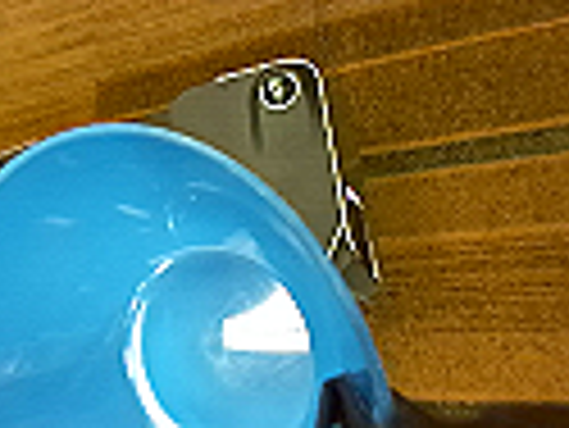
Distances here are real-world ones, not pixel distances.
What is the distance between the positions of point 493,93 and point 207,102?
1.652 feet

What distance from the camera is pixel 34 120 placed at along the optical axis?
1.095 meters

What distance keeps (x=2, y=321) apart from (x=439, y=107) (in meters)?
0.741

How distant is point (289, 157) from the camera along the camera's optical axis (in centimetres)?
62.1

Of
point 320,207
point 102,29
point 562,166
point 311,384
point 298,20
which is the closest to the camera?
point 311,384

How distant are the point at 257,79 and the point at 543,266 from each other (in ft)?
1.821

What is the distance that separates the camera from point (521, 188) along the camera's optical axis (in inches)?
27.07

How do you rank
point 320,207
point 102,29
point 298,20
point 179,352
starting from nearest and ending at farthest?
point 179,352 < point 320,207 < point 298,20 < point 102,29

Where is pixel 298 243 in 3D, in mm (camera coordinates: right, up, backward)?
(5, -11, -146)

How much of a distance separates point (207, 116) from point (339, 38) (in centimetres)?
33.9

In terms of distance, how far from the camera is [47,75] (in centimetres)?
110.7

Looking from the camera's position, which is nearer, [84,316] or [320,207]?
[84,316]

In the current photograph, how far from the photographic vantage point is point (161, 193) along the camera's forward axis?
172mm

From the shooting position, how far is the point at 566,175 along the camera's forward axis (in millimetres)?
671

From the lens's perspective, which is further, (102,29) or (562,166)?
(102,29)

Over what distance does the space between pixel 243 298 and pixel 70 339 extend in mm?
78

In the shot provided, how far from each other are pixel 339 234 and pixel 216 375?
0.410m

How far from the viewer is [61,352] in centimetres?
18.0

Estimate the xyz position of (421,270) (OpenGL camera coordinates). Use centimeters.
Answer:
(23.8, -9.9, -71.4)

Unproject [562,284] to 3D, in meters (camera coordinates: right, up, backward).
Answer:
(0.445, -0.113, -0.652)

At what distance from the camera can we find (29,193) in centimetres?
16.7

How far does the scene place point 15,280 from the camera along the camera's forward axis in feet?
0.570

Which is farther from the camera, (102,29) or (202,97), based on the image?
(102,29)
